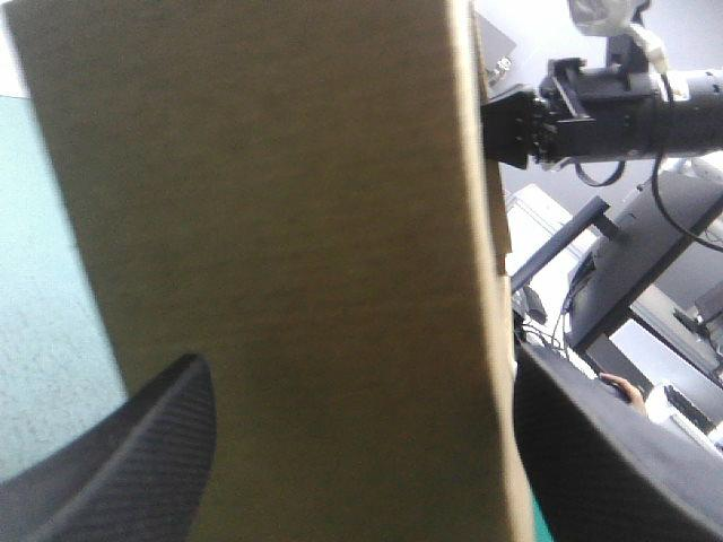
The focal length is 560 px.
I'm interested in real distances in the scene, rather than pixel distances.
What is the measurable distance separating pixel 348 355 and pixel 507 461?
0.138 ft

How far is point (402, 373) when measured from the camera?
0.12 meters

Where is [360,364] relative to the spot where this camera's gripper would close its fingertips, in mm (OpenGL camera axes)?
(-1, 5, -3)

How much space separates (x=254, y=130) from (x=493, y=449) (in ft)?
0.28

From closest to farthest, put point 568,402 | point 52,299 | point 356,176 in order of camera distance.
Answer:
1. point 568,402
2. point 356,176
3. point 52,299

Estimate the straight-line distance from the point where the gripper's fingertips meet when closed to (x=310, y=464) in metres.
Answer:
0.03

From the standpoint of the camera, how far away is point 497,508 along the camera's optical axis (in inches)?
4.96

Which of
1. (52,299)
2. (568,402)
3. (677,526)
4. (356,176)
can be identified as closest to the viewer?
(677,526)

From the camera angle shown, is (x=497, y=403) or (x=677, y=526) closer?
(x=677, y=526)

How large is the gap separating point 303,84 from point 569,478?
0.09 meters

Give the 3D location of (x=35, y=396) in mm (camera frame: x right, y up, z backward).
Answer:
(-214, -103, -377)

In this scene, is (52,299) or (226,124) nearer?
(226,124)

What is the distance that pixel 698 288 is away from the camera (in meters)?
2.33

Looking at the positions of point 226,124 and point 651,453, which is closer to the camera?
point 651,453

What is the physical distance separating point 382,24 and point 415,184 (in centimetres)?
3.1

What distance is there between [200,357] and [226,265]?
0.071 feet

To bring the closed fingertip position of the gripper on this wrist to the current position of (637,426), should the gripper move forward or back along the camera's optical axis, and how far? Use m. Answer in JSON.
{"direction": "back", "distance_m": 0.036}

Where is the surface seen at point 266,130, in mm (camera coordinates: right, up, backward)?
(-19, 23, -114)

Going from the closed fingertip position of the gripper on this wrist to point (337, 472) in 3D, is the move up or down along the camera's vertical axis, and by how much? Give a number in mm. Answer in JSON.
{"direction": "down", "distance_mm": 23}

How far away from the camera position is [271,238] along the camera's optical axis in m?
0.12

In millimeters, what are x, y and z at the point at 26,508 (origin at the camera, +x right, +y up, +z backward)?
(-38, -31, -65)

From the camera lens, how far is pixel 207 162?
119 mm

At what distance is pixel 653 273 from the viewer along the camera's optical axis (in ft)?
3.28

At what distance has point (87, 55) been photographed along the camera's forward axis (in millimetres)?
119

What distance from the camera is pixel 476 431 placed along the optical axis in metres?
0.12

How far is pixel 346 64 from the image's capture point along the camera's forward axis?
0.11 metres
